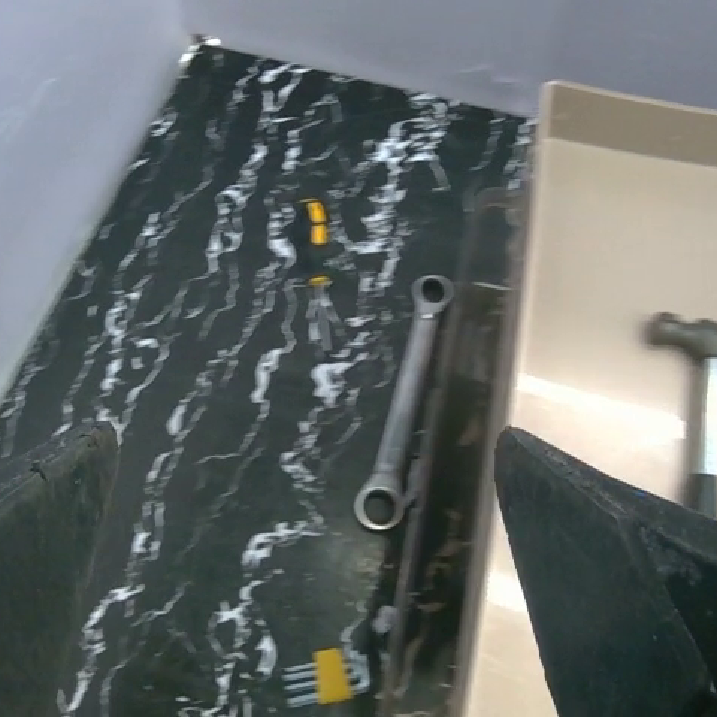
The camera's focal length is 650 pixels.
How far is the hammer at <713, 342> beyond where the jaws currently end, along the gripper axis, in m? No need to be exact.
Around 0.14 meters forward.
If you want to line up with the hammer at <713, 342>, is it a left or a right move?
Right, that's it.
